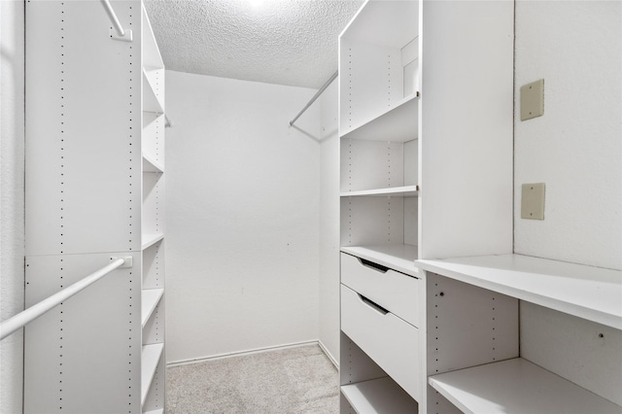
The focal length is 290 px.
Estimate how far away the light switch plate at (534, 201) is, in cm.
96.1
